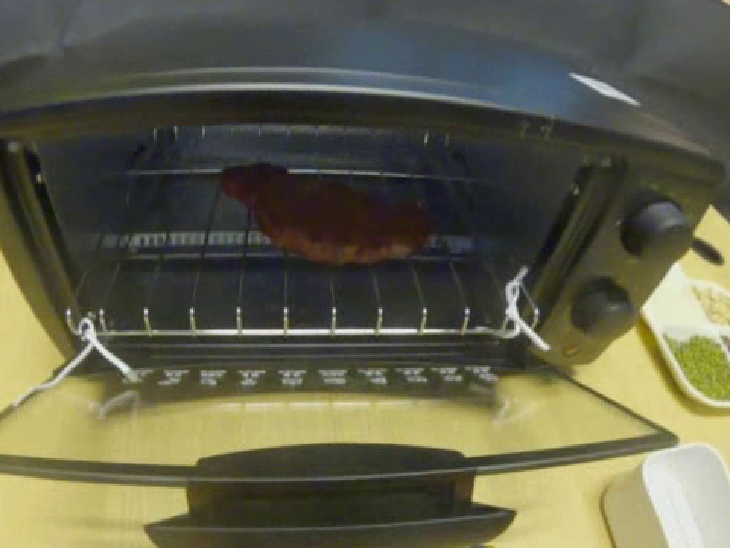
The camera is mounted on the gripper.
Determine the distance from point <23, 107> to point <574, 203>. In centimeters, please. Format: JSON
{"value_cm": 24.6}
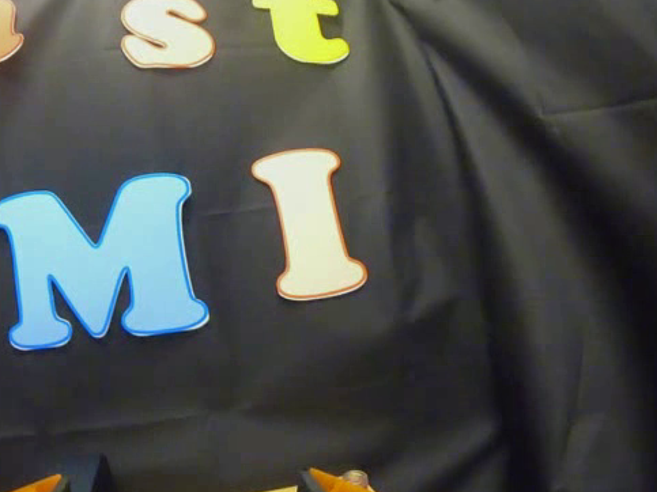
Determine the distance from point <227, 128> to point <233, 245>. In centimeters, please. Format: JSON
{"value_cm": 25.0}
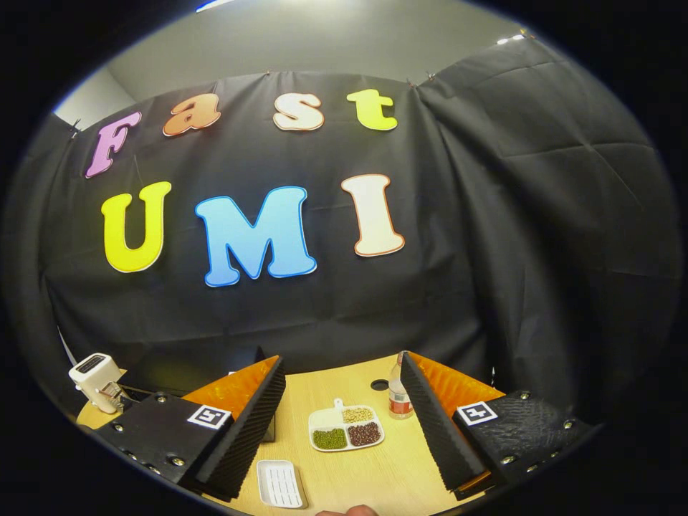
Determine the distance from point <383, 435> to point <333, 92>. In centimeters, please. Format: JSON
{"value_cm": 126.0}
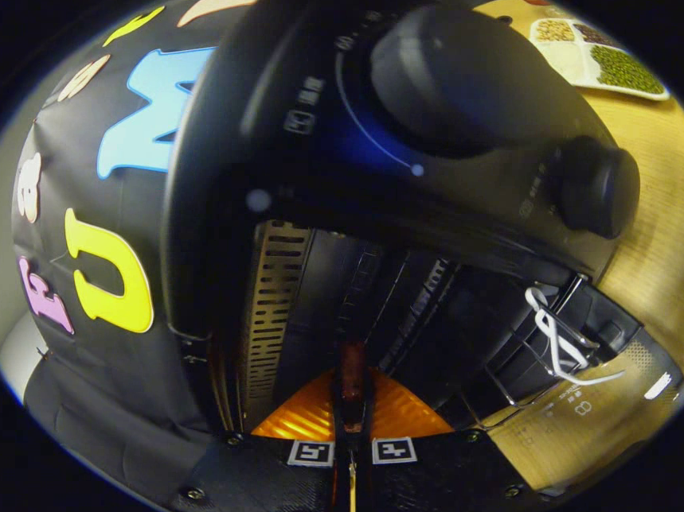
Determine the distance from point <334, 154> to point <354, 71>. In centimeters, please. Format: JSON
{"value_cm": 1.9}
